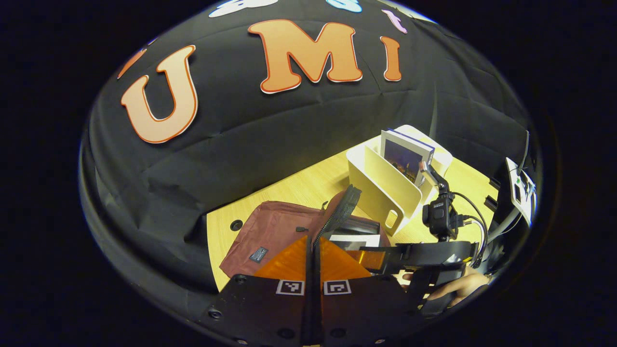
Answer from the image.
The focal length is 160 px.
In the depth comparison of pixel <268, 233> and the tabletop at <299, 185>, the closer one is pixel <268, 233>.
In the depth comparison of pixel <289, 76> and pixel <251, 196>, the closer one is pixel <289, 76>.
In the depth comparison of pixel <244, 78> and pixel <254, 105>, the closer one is pixel <244, 78>.
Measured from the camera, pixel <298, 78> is 36.6 cm away.
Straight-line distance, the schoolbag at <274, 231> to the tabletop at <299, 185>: 26.9 cm.
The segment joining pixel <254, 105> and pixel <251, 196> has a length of 40.0 cm.
